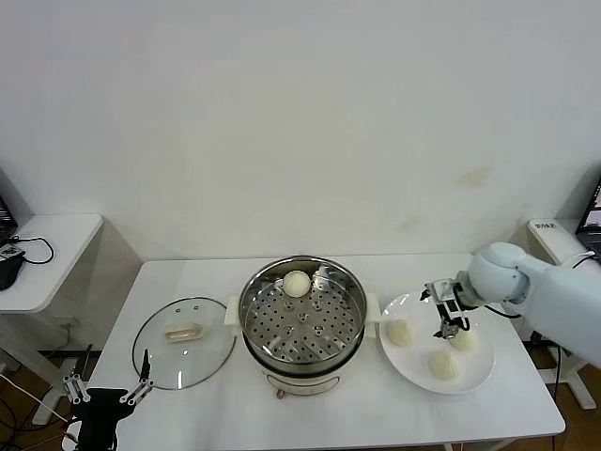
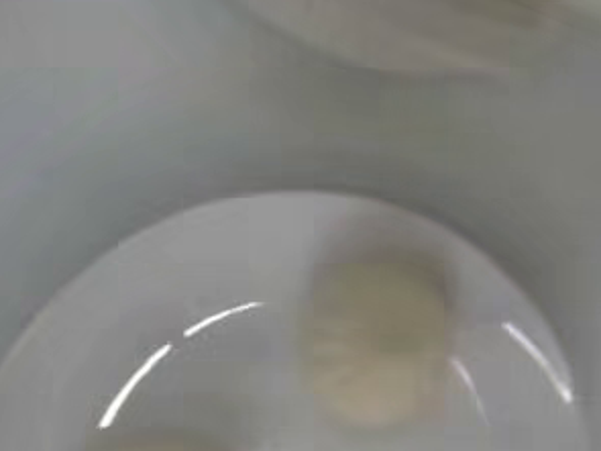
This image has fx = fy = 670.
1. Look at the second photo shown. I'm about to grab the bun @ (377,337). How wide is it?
83 mm.
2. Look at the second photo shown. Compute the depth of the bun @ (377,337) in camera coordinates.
357 mm.
